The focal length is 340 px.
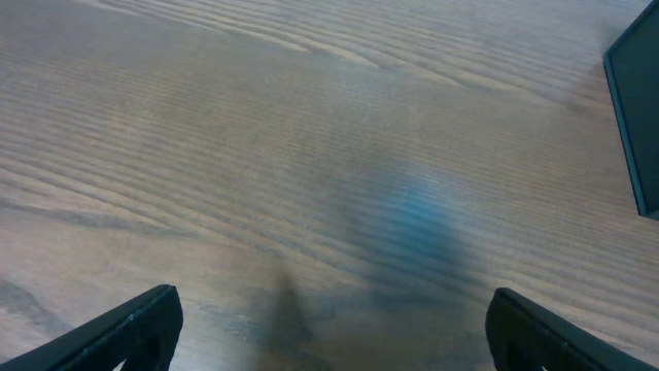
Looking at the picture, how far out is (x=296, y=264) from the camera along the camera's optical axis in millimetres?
191

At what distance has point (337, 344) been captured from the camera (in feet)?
0.56

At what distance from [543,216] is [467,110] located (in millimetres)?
98

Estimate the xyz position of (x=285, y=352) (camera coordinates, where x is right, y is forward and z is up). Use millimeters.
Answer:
(-23, 167, -84)

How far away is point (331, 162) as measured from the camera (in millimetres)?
229

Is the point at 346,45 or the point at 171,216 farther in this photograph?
the point at 346,45

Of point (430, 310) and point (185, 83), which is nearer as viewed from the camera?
point (430, 310)

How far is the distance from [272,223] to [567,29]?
0.36 m

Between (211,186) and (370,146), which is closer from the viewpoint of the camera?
(211,186)

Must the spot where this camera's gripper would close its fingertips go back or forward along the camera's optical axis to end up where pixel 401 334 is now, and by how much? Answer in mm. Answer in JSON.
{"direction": "forward", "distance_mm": 80}

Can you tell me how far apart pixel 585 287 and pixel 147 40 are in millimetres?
366

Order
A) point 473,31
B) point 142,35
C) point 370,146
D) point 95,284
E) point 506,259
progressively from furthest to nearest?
point 473,31 → point 142,35 → point 370,146 → point 506,259 → point 95,284

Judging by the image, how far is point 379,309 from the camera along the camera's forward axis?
181 mm

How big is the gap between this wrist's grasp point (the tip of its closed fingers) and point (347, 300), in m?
0.09

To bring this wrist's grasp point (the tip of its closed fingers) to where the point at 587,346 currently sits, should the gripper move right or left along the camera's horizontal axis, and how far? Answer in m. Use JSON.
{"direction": "right", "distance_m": 0.049}

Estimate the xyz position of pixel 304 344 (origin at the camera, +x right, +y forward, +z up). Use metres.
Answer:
(-0.014, 0.169, -0.081)

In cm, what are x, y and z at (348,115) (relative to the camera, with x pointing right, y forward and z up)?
(1.3, 25.3, 5.3)

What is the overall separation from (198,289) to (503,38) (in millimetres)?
339

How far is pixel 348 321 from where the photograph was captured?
0.18 metres

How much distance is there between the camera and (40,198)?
200 millimetres

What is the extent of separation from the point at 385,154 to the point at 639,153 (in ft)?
0.61

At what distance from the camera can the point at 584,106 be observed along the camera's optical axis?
0.912 feet

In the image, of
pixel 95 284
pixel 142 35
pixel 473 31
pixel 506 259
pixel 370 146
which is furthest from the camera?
pixel 473 31

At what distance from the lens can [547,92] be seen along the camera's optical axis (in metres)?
0.28

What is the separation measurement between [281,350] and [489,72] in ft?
0.90

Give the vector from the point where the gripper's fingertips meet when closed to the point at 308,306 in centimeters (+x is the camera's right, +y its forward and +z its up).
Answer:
(-1.2, 8.4, -3.1)

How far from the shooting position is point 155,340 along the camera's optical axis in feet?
0.28
